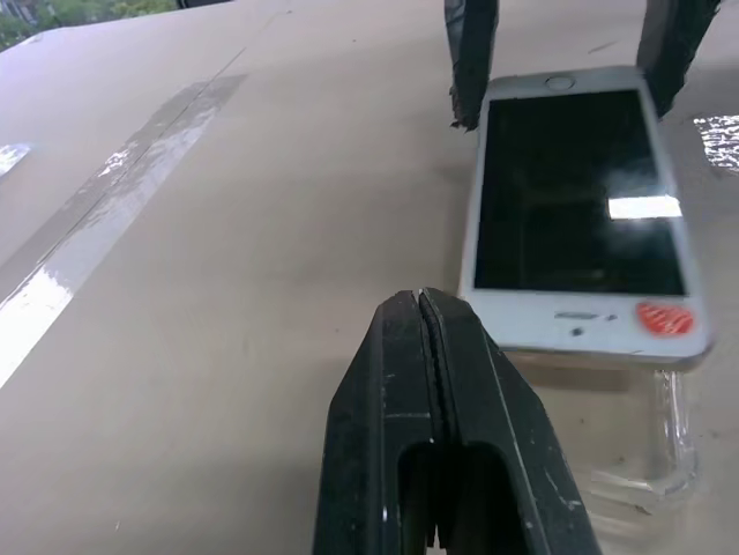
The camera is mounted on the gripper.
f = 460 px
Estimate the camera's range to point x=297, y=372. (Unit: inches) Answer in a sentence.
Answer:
The distance between the lens and point x=297, y=372 is 5.4 inches.
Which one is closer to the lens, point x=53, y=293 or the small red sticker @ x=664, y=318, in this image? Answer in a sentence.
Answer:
Between point x=53, y=293 and the small red sticker @ x=664, y=318, the one that comes first in depth is the small red sticker @ x=664, y=318.
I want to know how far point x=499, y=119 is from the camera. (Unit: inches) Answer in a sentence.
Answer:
The camera is separated from point x=499, y=119 by 6.4 inches.
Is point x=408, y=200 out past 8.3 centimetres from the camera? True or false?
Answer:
true
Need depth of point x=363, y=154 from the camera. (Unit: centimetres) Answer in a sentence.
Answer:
The camera sees point x=363, y=154 at a depth of 21.2 centimetres.
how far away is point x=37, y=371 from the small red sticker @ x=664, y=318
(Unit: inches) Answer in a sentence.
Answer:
From the small red sticker @ x=664, y=318 to point x=37, y=371 it is 7.7 inches.
